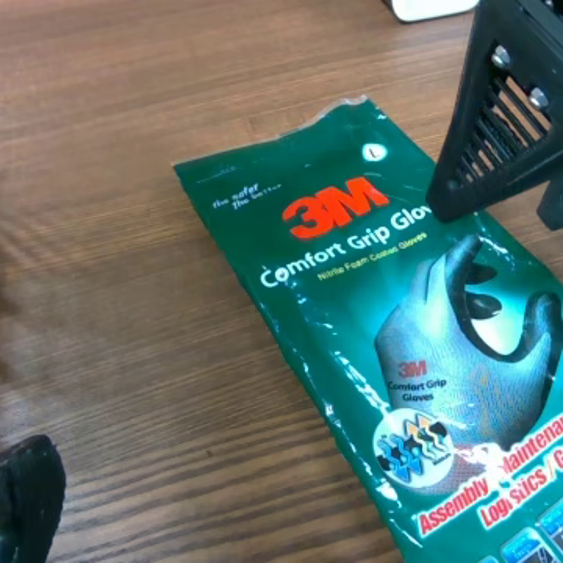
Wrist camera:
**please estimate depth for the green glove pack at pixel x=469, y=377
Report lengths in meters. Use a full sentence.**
From where the picture was taken, the green glove pack at pixel x=469, y=377 is about 0.22 meters away.

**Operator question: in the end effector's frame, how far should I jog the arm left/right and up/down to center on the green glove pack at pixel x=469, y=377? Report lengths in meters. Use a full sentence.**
In the gripper's own frame, pointing the fingers straight at the green glove pack at pixel x=469, y=377 calls for a shift of 0.06 meters right and 0.06 meters down.

